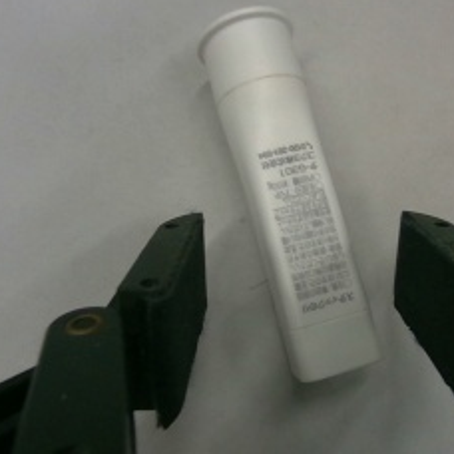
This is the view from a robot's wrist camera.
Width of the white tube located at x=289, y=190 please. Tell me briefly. Measured across, the white tube located at x=289, y=190 comes to 20mm.
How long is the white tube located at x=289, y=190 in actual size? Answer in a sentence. The estimate for the length of the white tube located at x=289, y=190 is 88mm.
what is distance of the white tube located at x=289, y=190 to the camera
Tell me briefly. The depth at the white tube located at x=289, y=190 is 100mm.
